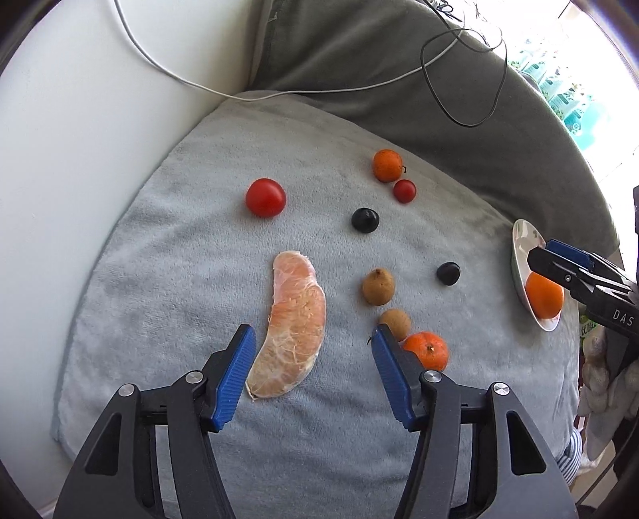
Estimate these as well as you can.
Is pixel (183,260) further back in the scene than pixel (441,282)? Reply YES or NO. NO
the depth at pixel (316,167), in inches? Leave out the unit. 9.1
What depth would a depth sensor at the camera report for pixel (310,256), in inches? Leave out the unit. 7.7
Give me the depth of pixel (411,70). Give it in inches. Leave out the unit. 8.4
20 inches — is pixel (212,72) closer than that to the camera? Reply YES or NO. YES
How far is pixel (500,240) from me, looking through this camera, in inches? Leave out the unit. 11.1
